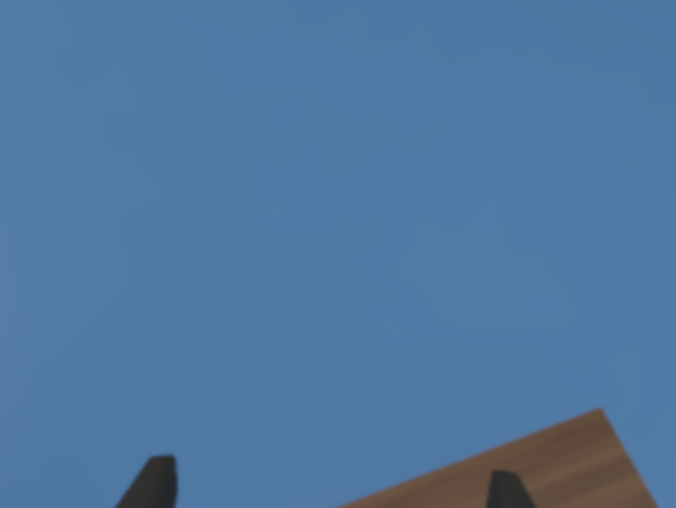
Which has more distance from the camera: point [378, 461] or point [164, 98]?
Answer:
point [164, 98]
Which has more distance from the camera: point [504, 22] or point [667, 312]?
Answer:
point [504, 22]
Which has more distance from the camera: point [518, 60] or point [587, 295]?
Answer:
point [518, 60]
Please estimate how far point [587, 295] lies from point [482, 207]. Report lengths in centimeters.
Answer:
5.1cm
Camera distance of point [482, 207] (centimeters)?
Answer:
33.5cm
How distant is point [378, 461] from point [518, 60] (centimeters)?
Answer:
18.7cm
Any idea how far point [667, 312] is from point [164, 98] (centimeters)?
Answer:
21.2cm
